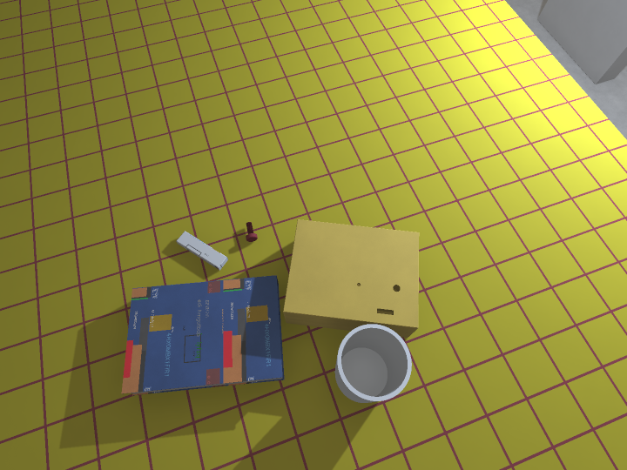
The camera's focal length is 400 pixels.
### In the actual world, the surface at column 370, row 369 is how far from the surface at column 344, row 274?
115 mm

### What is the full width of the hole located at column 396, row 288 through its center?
8 mm

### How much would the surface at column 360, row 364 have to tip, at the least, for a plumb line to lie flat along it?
90 deg

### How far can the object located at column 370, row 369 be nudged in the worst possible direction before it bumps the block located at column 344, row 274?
13 mm

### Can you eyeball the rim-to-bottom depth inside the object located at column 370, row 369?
95 mm

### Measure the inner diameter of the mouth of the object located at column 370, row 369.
62 mm

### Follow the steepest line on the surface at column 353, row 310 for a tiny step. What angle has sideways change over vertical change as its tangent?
90 deg

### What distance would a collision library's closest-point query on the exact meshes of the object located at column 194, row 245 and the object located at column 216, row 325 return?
24 mm

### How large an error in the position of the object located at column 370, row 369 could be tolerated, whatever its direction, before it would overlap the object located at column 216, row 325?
58 mm

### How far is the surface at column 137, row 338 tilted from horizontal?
0 deg

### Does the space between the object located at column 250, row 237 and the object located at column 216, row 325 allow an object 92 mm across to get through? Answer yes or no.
no

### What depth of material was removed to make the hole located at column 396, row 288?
15 mm

